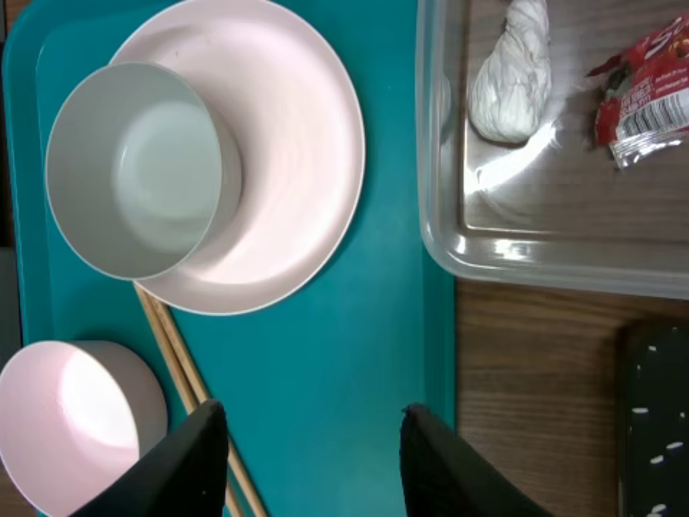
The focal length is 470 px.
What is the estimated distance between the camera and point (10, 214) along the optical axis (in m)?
0.33

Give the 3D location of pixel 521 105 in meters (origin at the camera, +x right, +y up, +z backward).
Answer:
(0.082, 0.071, -0.222)

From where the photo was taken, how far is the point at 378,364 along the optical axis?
0.913 feet

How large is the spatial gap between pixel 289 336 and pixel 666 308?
203mm

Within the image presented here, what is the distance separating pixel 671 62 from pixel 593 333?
13.4cm

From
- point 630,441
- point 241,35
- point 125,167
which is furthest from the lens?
point 125,167

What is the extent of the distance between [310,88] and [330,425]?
8.01 inches

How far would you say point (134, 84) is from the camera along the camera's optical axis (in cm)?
26.5

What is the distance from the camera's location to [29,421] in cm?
31.1

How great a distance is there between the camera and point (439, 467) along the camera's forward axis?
70mm

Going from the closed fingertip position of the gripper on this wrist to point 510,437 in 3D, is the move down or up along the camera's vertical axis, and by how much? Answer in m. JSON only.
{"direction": "down", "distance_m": 0.066}

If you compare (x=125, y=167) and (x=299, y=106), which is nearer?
(x=299, y=106)

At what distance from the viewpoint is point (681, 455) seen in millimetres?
243

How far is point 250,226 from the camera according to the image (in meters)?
0.29

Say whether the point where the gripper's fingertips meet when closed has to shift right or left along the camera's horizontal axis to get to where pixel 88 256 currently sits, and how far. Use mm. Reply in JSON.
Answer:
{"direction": "left", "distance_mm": 145}

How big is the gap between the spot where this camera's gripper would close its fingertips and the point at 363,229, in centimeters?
18.6

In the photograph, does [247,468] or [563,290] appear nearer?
[563,290]

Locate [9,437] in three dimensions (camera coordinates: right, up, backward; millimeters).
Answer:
(-227, -121, -297)

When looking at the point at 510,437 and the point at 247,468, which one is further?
the point at 247,468

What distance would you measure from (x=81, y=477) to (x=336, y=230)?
0.840 feet

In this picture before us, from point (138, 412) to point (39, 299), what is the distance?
13.1 cm

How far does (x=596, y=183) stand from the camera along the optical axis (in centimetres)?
24.4

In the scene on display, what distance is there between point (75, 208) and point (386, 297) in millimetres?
198

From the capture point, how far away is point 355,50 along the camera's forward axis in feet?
0.87

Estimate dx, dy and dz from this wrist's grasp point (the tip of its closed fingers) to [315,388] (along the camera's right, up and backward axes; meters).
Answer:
(-0.012, -0.046, -0.194)

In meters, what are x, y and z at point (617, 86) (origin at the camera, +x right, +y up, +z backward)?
(0.119, 0.075, -0.210)

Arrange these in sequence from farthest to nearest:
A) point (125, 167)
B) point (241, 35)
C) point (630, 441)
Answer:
point (125, 167) > point (241, 35) > point (630, 441)
